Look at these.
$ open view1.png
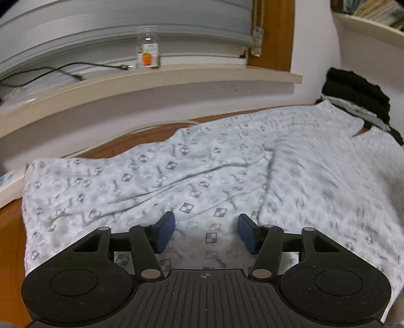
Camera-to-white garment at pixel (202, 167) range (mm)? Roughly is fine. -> Maybe 222 millimeters.
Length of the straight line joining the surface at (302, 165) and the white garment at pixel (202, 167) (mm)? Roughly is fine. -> That's roughly 138 millimeters.
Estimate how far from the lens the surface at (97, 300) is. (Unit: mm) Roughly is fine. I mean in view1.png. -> About 40 millimeters from the camera.
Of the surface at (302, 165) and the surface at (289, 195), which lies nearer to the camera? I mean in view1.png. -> The nearer one is the surface at (289, 195).
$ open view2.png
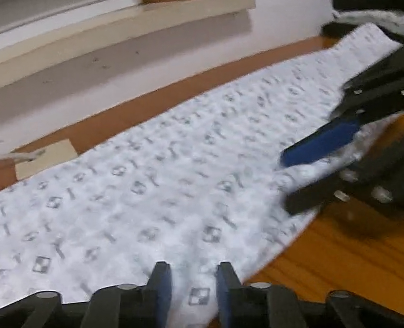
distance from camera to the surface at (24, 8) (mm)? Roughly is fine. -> It's roughly 431 millimeters from the lens.
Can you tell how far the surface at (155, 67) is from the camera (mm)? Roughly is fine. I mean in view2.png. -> Looks like 497 millimeters.
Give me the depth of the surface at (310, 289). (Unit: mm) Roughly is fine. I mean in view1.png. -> 45 millimeters.
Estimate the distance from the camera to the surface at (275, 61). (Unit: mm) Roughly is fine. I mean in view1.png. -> 439 millimeters or so.
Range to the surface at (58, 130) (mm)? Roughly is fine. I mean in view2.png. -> Looks like 430 millimeters.
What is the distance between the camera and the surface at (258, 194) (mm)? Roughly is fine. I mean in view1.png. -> The depth is 188 millimeters.
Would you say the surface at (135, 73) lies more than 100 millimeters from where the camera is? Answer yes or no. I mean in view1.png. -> Yes
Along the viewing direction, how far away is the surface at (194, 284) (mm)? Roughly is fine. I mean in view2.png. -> Roughly 185 millimeters from the viewpoint.
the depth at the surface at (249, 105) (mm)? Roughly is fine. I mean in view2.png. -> About 385 millimeters from the camera.
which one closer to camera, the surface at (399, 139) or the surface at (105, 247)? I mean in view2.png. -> The surface at (399, 139) is closest.
